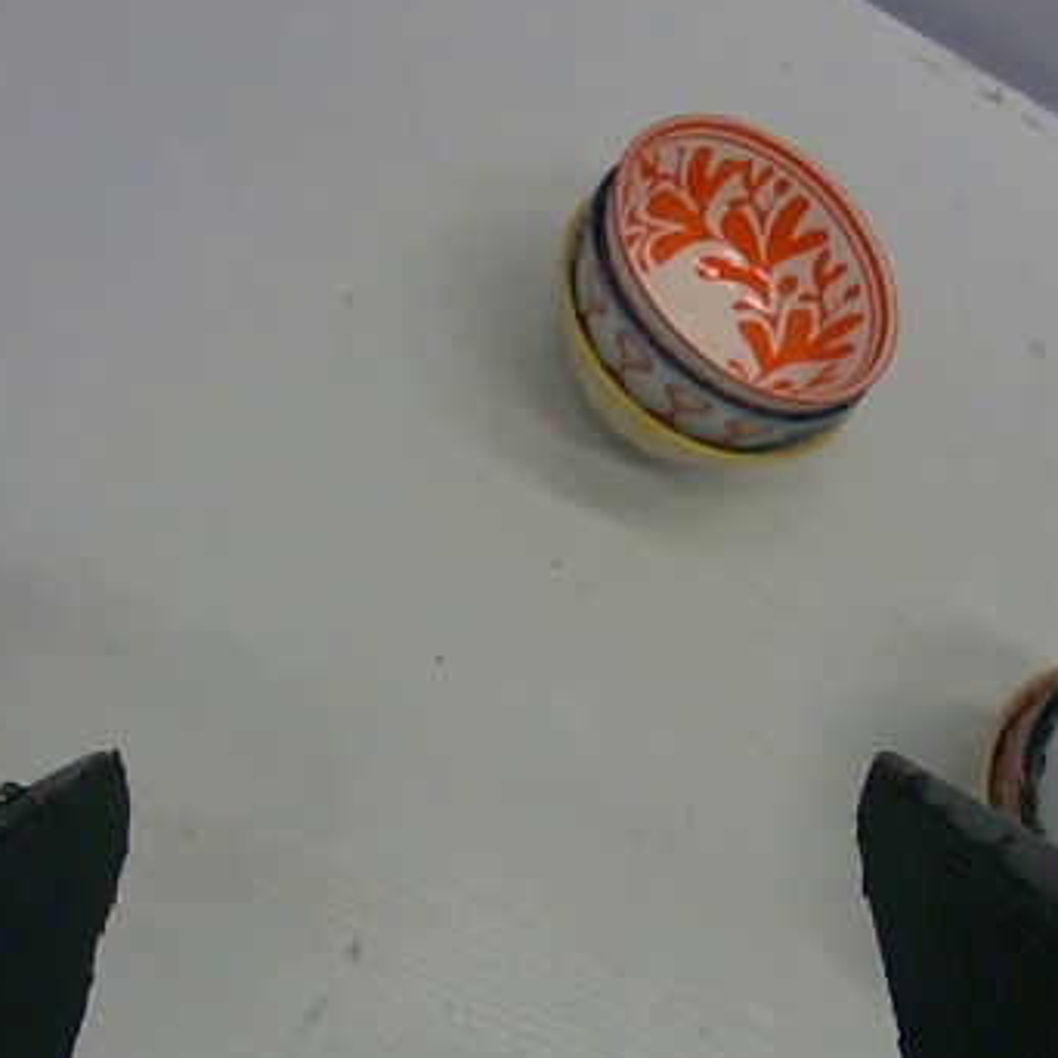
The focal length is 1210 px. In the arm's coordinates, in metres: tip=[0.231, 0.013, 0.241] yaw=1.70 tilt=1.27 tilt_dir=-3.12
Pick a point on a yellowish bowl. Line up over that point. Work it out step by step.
Yellowish bowl: pixel (626, 416)
Spot straight below the gripper: (251, 1027)
Gap right in the picture ≈ 0.102 m
Gap up in the picture ≈ 0.197 m
Picture right, in the arm's axes = (cos(yaw), sin(yaw)) = (cos(1.70), sin(1.70)) = (-0.129, 0.992)
Picture up, in the arm's axes = (-sin(yaw), cos(yaw)) = (-0.992, -0.129)
Move = gap right · picture right + gap up · picture up = 0.102 · (-0.129, 0.992) + 0.197 · (-0.992, -0.129) = (-0.209, 0.076) m
Target = tip + move = (0.231, 0.013) + (-0.209, 0.076) = (0.022, 0.089) m
Length of the move = √((-0.209)² + 0.076²) = 0.222 m
Lined up before the move (within 0.02 m)? 0.222 ≥ 0.02, so no
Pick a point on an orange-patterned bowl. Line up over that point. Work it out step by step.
Orange-patterned bowl: pixel (750, 261)
Spot straight below the gripper: (251, 1027)
Gap right in the picture ≈ 0.154 m
Gap up in the picture ≈ 0.276 m
Picture right, in the arm's axes = (cos(yaw), sin(yaw)) = (cos(1.70), sin(1.70)) = (-0.129, 0.992)
Picture up, in the arm's axes = (-sin(yaw), cos(yaw)) = (-0.992, -0.129)
Move = gap right · picture right + gap up · picture up = 0.154 · (-0.129, 0.992) + 0.276 · (-0.992, -0.129) = (-0.294, 0.117) m
Target = tip + move = (0.231, 0.013) + (-0.294, 0.117) = (-0.063, 0.130) m
Length of the move = √((-0.294)² + 0.117²) = 0.316 m
Lined up before the move (within 0.02 m)? 0.316 ≥ 0.02, so no
